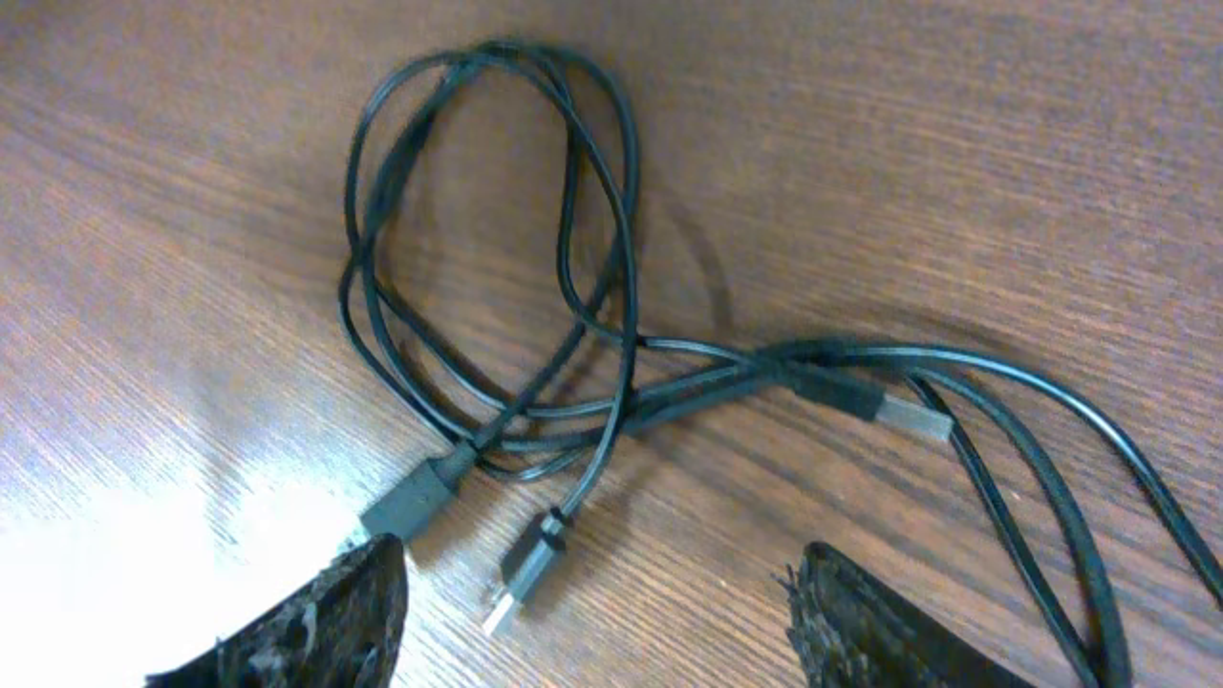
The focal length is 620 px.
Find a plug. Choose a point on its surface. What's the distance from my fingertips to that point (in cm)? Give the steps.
Where the fingertips would meet: at (604, 570), depth ≈ 9.5 cm
Plug: at (537, 551), depth ≈ 14.8 cm
Ahead = object depth - fingertip depth = 14.8 - 9.5 = 5.3 cm
Right of the fingertips ≈ -1.6 cm
Down from the fingertips ≈ 1.5 cm
Distance = √(ahead² + right² + down²) = √(5.3² + (-1.6)² + 1.5²) = 5.7 cm
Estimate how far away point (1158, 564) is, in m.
0.117
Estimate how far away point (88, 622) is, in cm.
21.3
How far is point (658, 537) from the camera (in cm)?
15.2
